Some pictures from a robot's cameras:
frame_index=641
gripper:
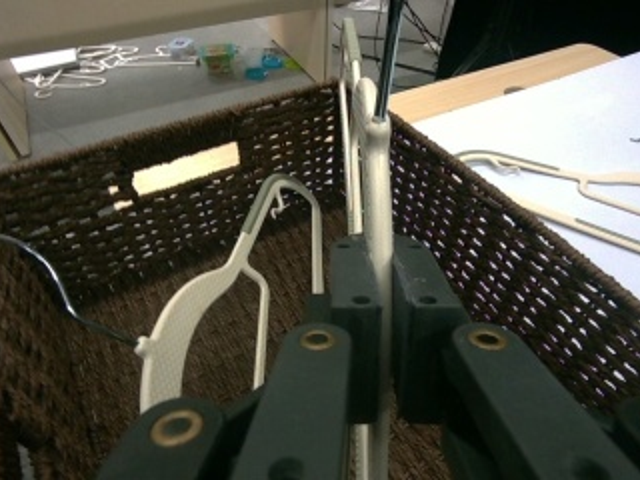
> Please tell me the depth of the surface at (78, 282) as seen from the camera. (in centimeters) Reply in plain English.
Roughly 32.7 cm from the viewpoint.
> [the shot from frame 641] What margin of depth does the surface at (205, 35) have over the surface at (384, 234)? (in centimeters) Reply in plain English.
Looks like 206.6 cm.
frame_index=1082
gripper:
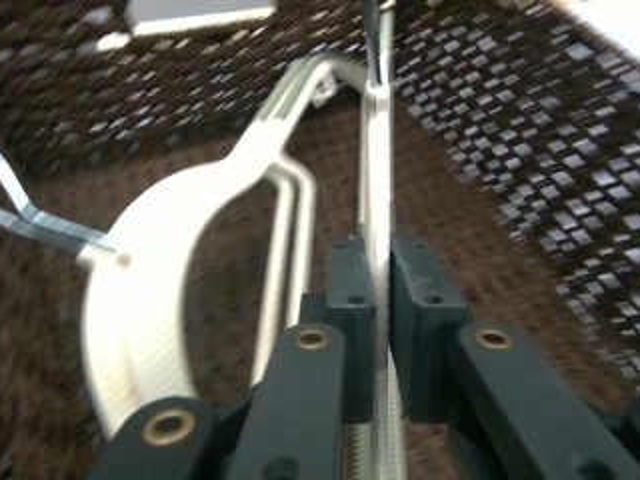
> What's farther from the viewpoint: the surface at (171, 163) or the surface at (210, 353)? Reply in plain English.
The farther one is the surface at (171, 163).
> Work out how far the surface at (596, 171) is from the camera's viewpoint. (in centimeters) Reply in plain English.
20.0 cm from the camera.
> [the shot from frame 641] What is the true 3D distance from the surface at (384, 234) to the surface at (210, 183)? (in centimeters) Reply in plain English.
~26.5 cm
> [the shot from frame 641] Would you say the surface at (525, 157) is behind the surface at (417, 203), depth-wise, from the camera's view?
Yep.
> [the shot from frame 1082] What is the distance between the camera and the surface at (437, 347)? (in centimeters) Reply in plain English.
It's roughly 7.8 cm from the lens.
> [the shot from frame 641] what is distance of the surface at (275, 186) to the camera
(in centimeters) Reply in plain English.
Looks like 35.5 cm.
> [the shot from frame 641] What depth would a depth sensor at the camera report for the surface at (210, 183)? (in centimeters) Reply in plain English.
Its depth is about 34.0 cm.
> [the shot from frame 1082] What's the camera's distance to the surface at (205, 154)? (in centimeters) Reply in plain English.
Around 27.9 cm.
